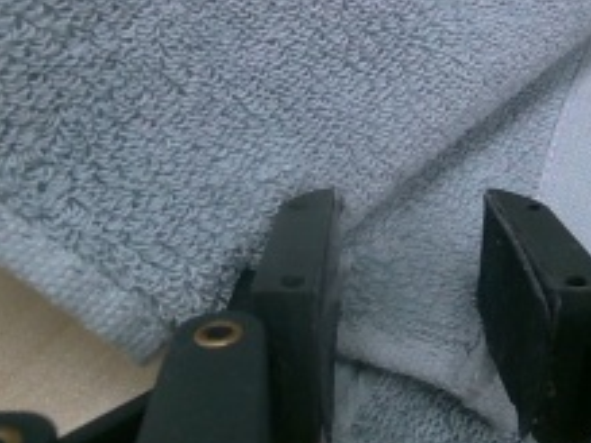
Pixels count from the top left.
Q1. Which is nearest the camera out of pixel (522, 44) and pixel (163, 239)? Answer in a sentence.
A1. Pixel (522, 44) and pixel (163, 239) differ in depth, and the closer of them is pixel (163, 239).

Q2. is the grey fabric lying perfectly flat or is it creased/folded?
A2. Creased and folded

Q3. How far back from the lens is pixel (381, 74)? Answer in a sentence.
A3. Pixel (381, 74) lies at roughly 114 mm from the camera.

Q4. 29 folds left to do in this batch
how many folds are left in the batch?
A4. There are 29 folds left in the batch.

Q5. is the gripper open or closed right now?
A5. Open

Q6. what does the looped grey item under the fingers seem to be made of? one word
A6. Terrycloth

